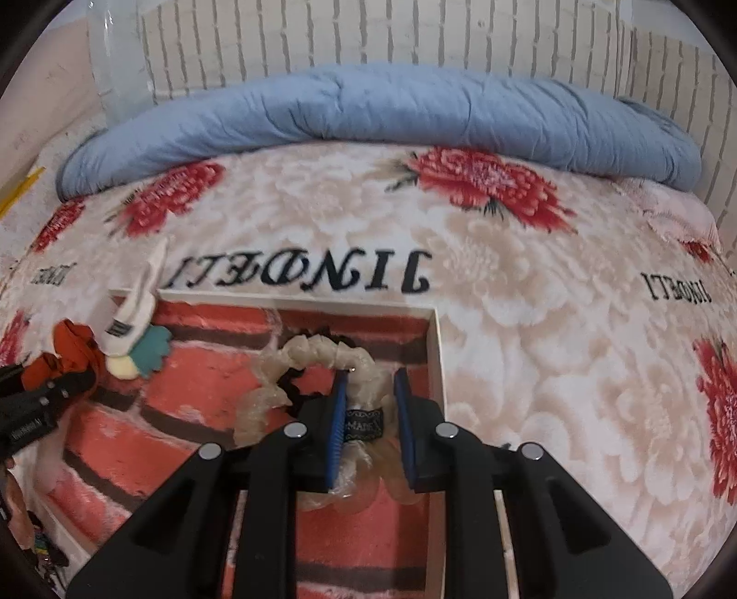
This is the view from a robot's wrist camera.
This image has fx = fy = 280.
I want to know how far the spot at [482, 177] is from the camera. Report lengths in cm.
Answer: About 39.1 cm.
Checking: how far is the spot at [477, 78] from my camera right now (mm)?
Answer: About 450 mm.
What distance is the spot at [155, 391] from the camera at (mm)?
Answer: About 174 mm.
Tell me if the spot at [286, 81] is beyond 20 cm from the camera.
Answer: Yes.
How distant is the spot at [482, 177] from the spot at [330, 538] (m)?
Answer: About 0.473 m.
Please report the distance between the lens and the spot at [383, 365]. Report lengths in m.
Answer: About 0.198 m.
